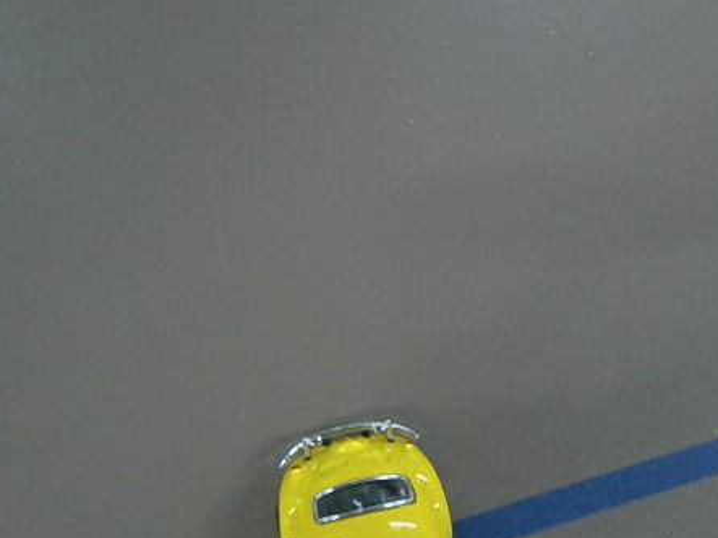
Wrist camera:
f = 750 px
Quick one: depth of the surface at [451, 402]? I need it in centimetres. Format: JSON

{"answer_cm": 21.4}

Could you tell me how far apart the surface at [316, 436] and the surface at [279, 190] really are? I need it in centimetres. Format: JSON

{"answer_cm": 8.2}

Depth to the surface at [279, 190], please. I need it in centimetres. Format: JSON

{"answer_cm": 24.3}

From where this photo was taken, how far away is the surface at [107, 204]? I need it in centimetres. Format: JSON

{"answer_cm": 23.8}

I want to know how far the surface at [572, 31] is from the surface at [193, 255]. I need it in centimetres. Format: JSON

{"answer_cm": 16.6}

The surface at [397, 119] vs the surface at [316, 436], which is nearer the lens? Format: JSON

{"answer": "surface at [316, 436]"}

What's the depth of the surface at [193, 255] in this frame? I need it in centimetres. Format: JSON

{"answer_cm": 23.1}

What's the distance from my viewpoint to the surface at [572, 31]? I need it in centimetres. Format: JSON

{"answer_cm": 28.2}

